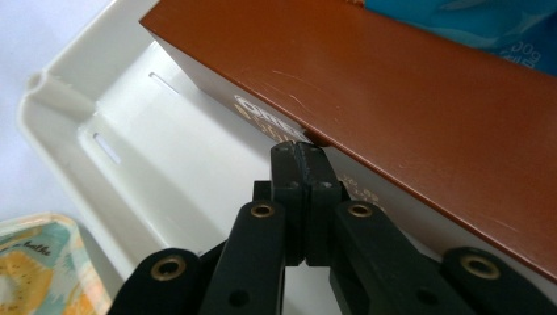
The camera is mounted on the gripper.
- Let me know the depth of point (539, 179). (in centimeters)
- ~6.8 centimetres
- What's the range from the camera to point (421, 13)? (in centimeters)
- ~8.9 centimetres
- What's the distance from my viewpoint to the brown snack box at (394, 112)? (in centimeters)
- ~8.4 centimetres
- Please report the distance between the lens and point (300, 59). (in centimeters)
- ~10.0 centimetres
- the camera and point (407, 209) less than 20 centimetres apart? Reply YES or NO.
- YES
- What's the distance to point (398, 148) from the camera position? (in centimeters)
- ~8.0 centimetres
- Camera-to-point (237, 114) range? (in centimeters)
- ~16.3 centimetres
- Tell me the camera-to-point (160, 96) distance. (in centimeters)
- ~18.8 centimetres
